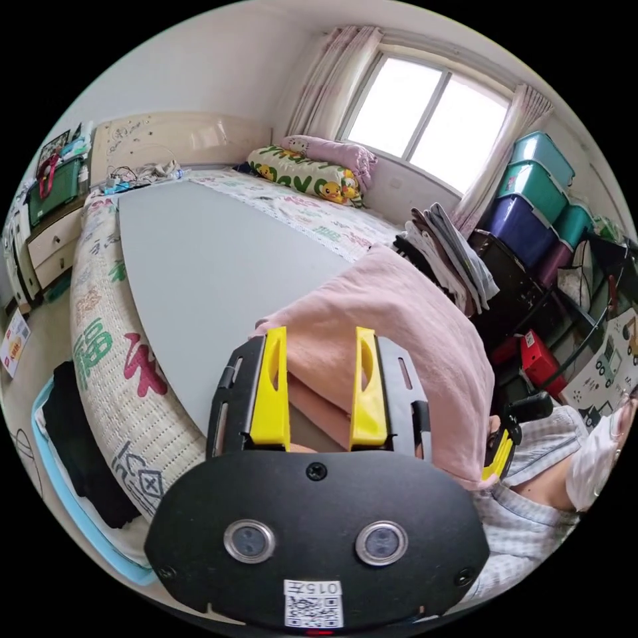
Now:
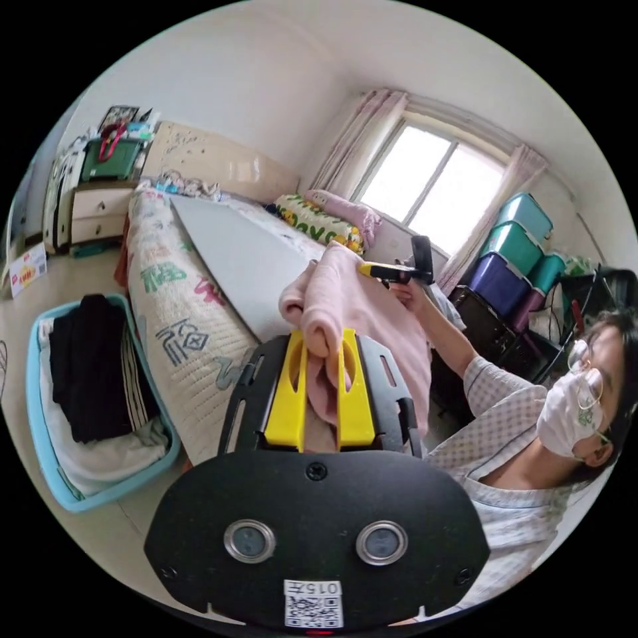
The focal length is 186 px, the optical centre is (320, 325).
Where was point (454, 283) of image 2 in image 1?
[471, 226]
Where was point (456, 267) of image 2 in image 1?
[472, 208]
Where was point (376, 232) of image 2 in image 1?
[373, 172]
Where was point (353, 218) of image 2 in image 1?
[343, 159]
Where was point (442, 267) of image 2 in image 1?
[455, 208]
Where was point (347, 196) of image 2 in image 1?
[331, 136]
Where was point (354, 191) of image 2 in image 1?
[338, 129]
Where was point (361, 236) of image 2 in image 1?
[356, 180]
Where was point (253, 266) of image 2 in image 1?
[207, 274]
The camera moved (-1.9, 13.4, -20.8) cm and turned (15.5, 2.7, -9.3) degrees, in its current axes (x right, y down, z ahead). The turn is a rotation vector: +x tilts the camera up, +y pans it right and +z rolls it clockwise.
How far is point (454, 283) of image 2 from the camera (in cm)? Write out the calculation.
Same point in image 1: (471, 226)
Lens distortion: too large to triangulate
Estimated depth ≈ 160.8 cm
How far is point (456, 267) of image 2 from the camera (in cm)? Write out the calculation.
Same point in image 1: (472, 208)
Lens distortion: too large to triangulate
Estimated depth ≈ 161.1 cm
